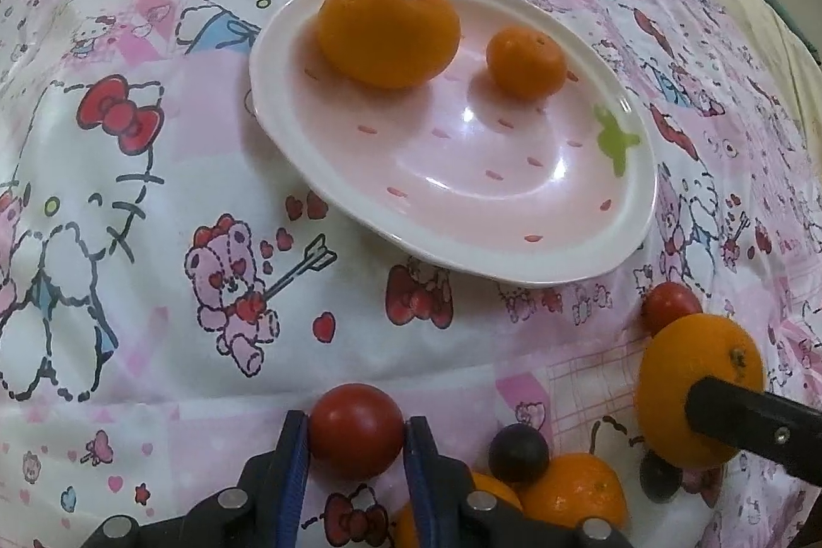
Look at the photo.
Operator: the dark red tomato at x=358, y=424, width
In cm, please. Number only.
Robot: 2.9
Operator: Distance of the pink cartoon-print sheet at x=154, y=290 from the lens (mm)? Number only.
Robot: 118
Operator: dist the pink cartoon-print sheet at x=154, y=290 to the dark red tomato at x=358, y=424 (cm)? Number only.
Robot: 7.9
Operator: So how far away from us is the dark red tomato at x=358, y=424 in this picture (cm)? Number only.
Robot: 10.8
